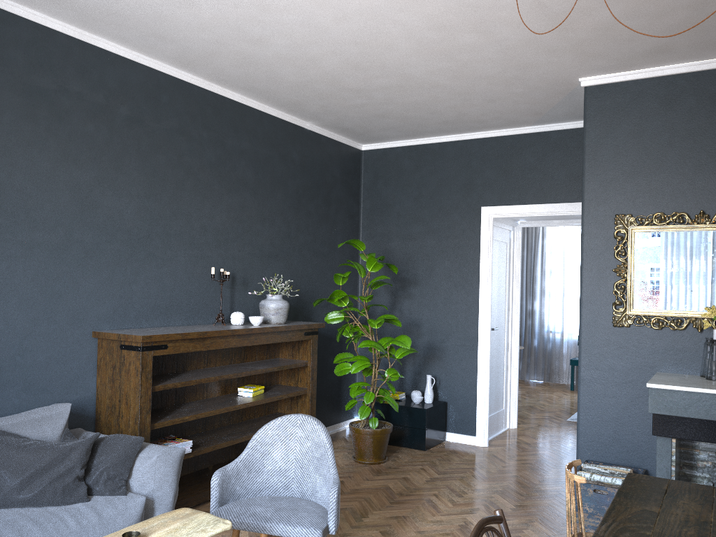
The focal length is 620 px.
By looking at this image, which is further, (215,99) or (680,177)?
(215,99)

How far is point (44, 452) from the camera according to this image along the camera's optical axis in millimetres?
2954

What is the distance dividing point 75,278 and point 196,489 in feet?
5.29

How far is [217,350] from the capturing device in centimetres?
476

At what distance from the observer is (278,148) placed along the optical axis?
5.44 m

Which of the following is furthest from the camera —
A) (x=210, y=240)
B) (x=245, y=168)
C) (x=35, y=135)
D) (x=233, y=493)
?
(x=245, y=168)

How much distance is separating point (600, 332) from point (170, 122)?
11.0ft

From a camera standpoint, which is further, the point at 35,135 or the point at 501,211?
the point at 501,211

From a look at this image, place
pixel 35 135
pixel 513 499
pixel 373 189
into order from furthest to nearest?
1. pixel 373 189
2. pixel 513 499
3. pixel 35 135

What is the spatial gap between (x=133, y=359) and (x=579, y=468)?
2929 millimetres

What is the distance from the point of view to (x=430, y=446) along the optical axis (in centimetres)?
572

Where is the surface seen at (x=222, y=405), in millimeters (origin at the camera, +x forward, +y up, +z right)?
(4439, -908, -969)

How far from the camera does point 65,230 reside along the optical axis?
3.70 m

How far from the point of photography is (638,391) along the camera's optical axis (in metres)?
4.18

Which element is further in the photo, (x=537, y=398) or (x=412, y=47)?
(x=537, y=398)

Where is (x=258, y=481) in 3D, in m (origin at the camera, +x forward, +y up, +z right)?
(3.17, -1.04, -0.51)

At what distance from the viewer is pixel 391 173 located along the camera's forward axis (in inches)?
255

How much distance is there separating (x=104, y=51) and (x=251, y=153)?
4.81 ft

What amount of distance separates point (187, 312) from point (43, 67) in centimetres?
185

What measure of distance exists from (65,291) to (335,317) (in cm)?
238

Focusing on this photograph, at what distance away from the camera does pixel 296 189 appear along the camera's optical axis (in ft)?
18.6

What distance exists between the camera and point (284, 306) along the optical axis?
16.2 feet

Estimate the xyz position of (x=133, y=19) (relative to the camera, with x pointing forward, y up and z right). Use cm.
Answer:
(359, 150, -130)
